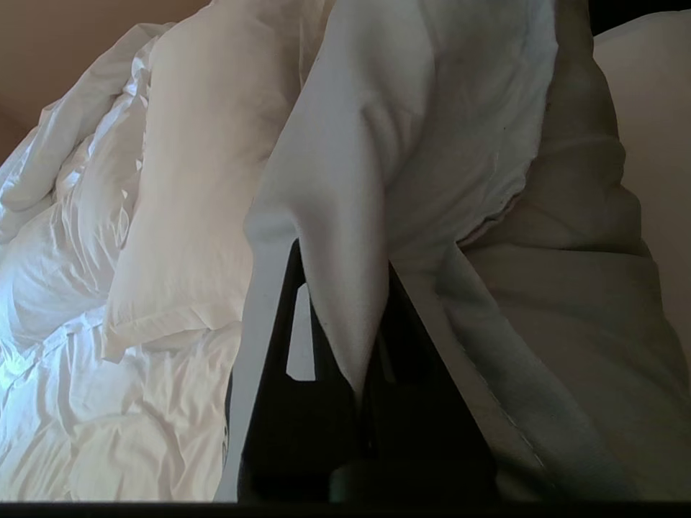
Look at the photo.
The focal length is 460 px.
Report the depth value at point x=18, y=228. about 50.1 inches
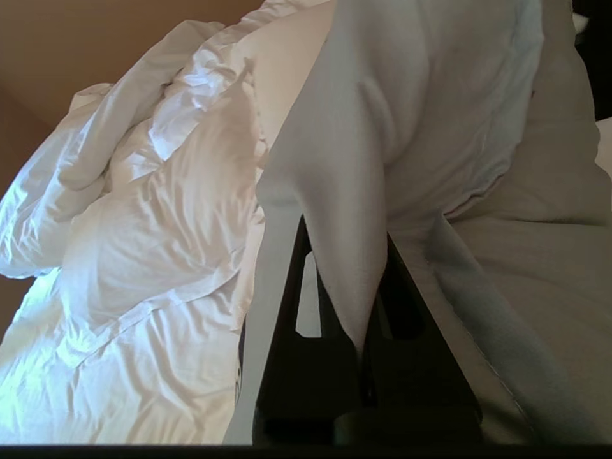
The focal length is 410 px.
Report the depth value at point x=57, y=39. about 84.9 inches
